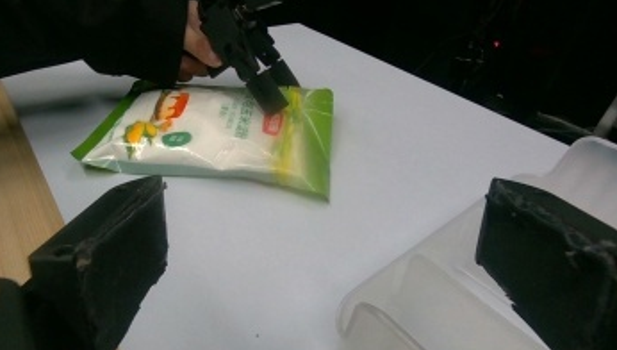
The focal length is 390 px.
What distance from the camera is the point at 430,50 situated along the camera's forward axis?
1893 millimetres

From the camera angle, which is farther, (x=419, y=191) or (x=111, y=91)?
(x=111, y=91)

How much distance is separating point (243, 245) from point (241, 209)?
0.130 feet

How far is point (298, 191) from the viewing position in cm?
33.8

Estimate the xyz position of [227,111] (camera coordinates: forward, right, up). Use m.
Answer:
(0.363, -0.077, 0.060)

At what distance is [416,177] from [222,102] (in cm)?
20.0

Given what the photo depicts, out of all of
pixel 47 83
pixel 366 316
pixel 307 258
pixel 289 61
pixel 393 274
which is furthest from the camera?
pixel 289 61

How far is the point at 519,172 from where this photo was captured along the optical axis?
407 mm

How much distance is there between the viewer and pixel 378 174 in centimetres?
37.5

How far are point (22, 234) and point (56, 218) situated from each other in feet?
0.083

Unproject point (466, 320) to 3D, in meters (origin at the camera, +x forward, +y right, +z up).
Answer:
(0.190, 0.076, -0.070)

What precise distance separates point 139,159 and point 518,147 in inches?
15.78

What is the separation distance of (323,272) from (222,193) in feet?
0.364

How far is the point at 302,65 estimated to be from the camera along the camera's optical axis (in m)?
0.584

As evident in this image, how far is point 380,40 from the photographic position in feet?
6.168

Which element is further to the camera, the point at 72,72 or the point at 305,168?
the point at 72,72

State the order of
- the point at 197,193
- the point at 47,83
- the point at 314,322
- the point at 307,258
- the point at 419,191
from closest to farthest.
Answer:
the point at 314,322, the point at 307,258, the point at 197,193, the point at 419,191, the point at 47,83

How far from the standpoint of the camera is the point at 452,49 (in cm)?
189.4

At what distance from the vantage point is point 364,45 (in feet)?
6.222

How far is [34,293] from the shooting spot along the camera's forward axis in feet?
0.190

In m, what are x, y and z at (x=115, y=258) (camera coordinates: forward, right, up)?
(0.066, -0.034, -0.015)

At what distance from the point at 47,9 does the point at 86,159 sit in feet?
0.420

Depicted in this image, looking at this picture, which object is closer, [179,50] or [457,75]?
[179,50]
